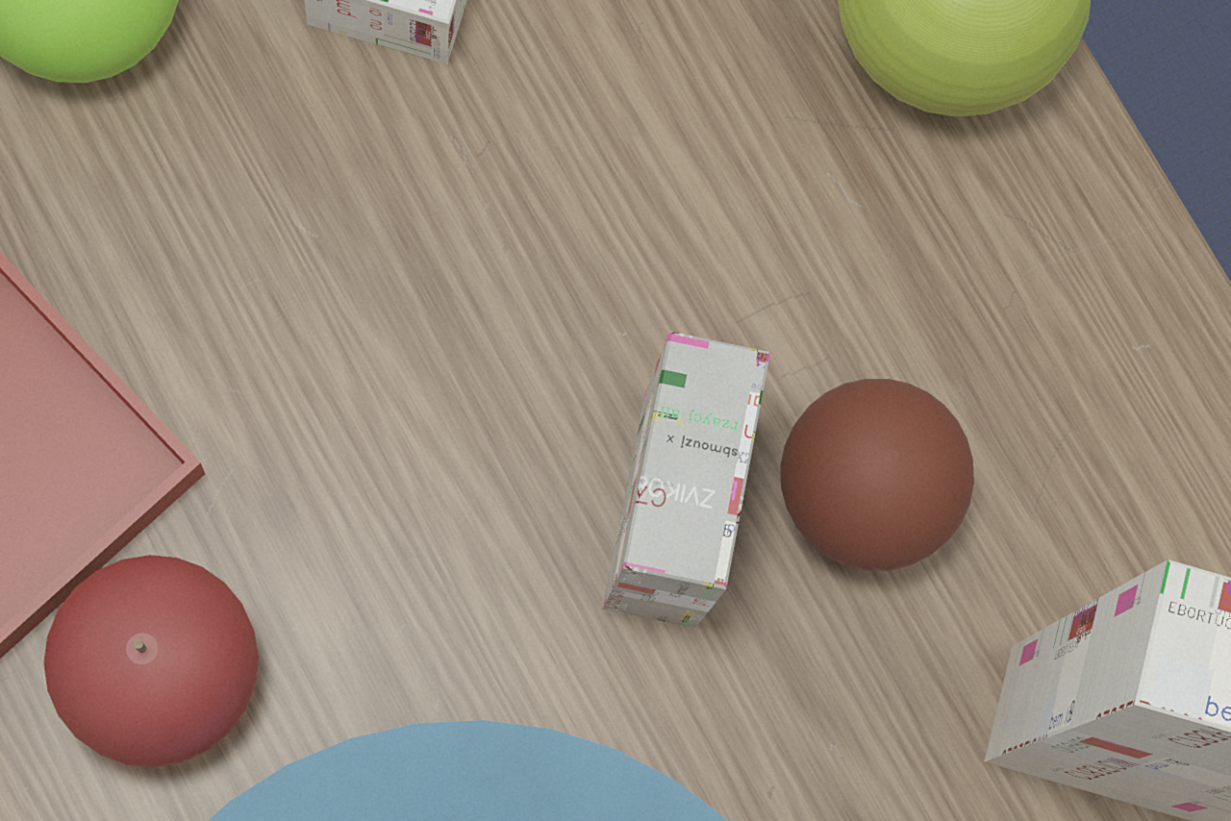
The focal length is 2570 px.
The box near column 687, row 481 is at a depth of 0.70 metres.
Relative to the camera, the ball near column 877, row 474 sits at a depth of 0.73 metres.
Point column 879, row 814 has a depth from the camera of 0.76 metres.
Point column 620, row 733 is at a depth of 0.76 metres.
Along the camera's viewing axis, point column 398, row 664 is 0.76 metres out.
